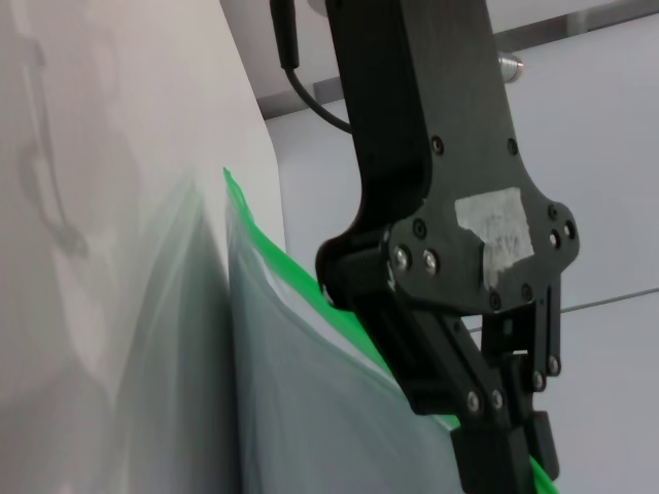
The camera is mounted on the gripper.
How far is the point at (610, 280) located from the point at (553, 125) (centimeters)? 23.0 cm
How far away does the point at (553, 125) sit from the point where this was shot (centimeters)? 69.1 cm
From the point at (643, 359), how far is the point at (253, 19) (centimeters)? 57.6 cm
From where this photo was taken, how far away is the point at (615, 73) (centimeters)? 72.8 cm
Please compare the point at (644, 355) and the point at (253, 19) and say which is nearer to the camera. the point at (644, 355)
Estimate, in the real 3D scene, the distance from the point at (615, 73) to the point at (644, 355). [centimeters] 39.1 cm
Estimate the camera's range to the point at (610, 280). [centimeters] 53.0 cm
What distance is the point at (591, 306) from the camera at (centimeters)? 51.3 cm
